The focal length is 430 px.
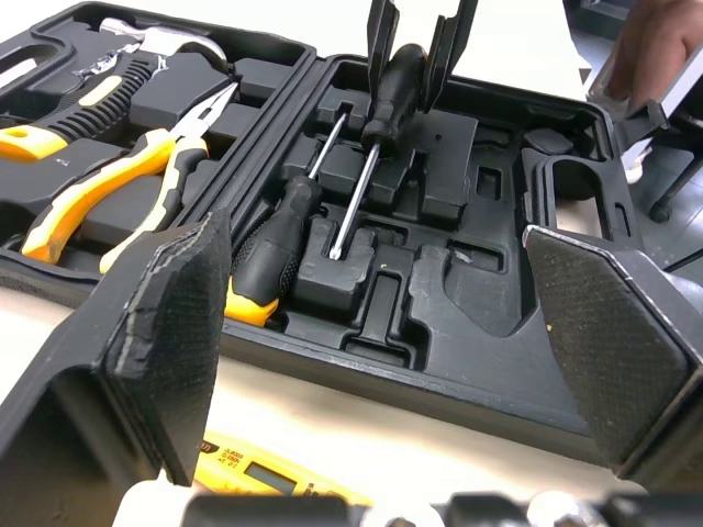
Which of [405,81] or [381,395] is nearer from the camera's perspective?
[381,395]

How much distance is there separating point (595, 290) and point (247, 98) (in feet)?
0.831

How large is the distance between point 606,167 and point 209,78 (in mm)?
243

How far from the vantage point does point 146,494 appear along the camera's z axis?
0.097 meters

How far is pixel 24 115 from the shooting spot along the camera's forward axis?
0.824 feet

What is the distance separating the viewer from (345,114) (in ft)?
0.883

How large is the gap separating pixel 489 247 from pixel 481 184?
53 mm

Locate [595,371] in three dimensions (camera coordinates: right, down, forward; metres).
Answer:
(0.043, 0.019, 0.075)

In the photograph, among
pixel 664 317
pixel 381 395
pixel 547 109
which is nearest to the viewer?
pixel 664 317

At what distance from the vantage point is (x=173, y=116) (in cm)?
24.5

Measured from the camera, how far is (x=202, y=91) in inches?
10.29

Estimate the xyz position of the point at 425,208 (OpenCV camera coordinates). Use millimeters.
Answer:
(39, -28, 222)

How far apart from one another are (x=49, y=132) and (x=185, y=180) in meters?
0.079

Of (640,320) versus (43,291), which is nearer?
(640,320)

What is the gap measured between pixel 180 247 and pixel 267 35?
27.9 centimetres

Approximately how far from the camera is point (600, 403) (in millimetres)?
74

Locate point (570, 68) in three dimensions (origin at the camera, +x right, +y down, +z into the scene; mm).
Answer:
(217, -190, 418)

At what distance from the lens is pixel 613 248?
0.250 ft

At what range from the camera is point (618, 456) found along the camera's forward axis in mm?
69

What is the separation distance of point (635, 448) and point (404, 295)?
128mm

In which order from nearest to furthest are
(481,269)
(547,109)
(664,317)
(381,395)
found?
(664,317), (381,395), (481,269), (547,109)

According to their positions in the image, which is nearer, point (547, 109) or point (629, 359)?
point (629, 359)

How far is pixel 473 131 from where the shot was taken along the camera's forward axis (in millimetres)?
261
